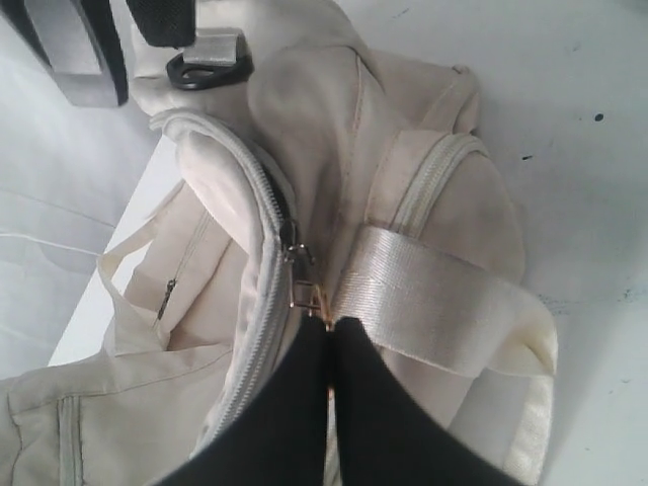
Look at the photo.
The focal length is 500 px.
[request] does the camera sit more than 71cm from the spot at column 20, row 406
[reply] no
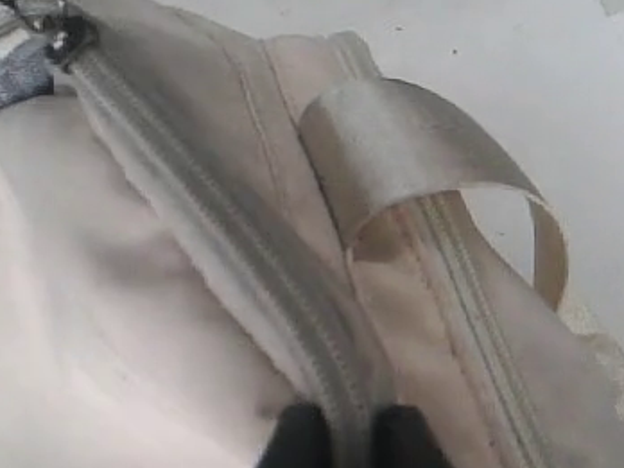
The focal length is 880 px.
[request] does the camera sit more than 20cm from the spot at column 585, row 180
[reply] yes
